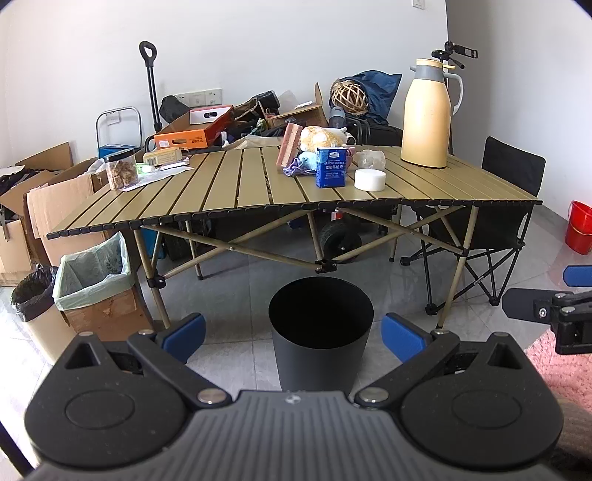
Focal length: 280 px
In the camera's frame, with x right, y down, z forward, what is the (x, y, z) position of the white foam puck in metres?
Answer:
(0.142, -0.128, 0.500)
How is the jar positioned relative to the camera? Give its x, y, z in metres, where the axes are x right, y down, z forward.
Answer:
(-0.443, -0.211, 0.582)
